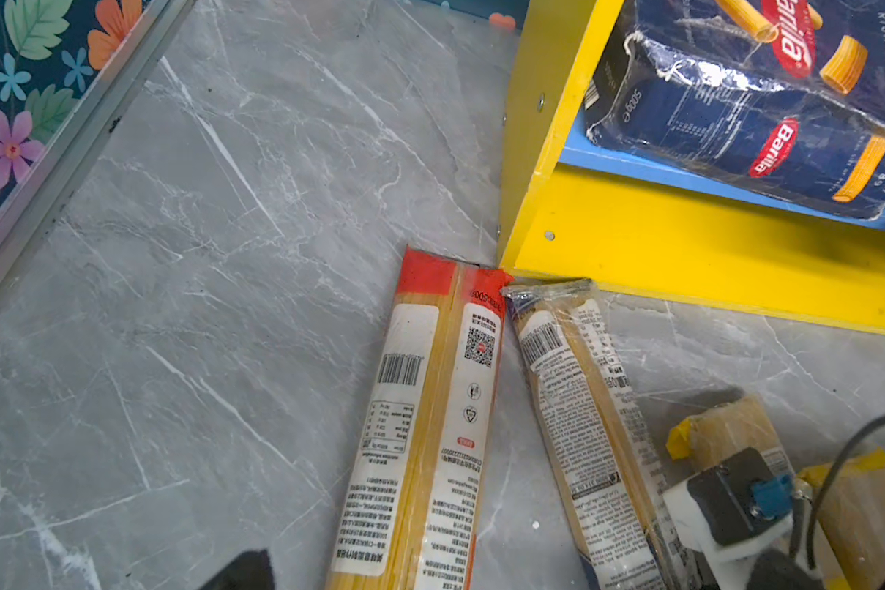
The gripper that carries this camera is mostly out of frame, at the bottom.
Determine the vertical component, in the gripper camera image, of the wide Barilla rigatoni box seen at (765, 80)'s offset from the gripper's pointing line. Up: 2.7 inches
would 11 inches of forward travel leave the gripper short of the wide Barilla rigatoni box seen at (765, 80) No
Left or right of the claw is the wide Barilla rigatoni box seen at (765, 80)? Right
